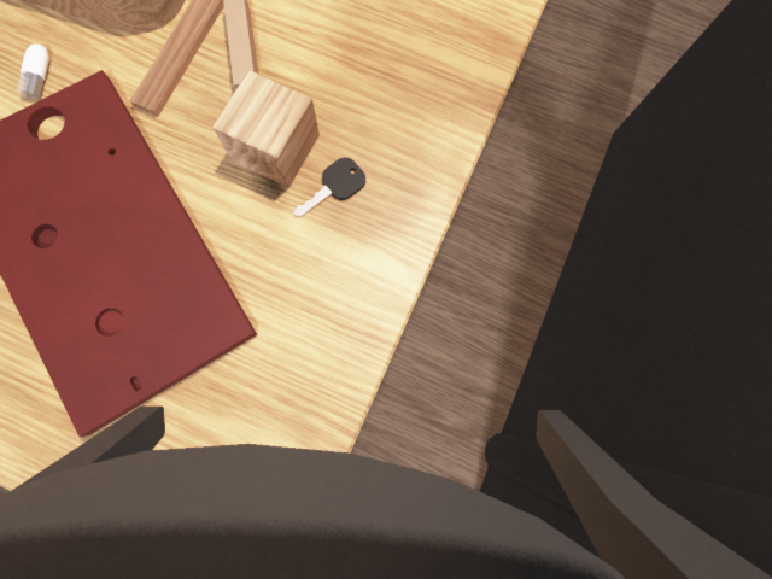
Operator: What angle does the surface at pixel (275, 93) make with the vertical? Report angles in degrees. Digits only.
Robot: 90
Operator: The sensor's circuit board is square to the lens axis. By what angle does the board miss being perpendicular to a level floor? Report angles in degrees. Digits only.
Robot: 77
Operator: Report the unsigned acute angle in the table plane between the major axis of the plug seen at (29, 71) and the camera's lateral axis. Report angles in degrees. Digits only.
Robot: 87
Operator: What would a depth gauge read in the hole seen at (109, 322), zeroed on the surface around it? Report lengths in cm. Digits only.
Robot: 0.4
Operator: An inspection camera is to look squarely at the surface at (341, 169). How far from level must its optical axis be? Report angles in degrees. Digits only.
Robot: 90
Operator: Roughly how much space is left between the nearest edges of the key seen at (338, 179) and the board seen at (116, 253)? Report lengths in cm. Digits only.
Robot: 6.1
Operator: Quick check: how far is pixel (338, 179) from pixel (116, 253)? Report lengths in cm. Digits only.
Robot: 15.0
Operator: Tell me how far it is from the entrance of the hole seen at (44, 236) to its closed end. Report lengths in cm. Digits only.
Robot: 0.7
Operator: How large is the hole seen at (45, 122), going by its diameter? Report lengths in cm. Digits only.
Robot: 2.4
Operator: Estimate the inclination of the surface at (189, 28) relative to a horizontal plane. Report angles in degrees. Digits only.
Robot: 0
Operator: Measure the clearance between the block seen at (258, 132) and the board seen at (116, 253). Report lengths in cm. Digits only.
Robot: 4.3
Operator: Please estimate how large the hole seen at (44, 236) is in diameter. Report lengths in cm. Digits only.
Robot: 1.7
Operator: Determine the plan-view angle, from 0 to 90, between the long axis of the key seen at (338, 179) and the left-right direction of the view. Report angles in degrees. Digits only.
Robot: 39
